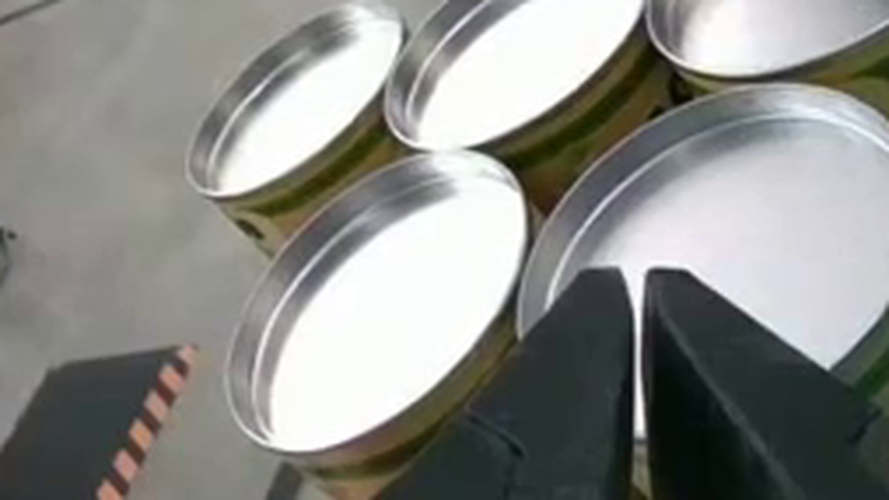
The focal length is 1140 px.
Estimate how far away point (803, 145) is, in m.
0.179
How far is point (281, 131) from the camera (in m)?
0.287
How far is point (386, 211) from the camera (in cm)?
22.7
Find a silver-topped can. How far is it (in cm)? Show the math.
Position in the image: (292, 141)
Edges: (206, 198), (398, 52)
Size in the image = sqrt((398 - 206)^2 + (198 - 52)^2) = 241 px
Actual size: about 5.9 cm
Distance from the camera = focal length * actual size / size in the image = 1140 * 5.9 / 241 = 27.9 cm
